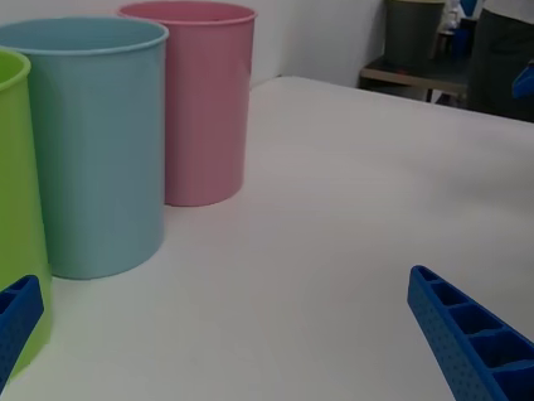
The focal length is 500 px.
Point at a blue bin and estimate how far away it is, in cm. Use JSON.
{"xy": [98, 105], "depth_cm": 40.6}
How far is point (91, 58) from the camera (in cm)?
38.7
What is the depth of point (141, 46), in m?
0.410
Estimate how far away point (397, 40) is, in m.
1.724
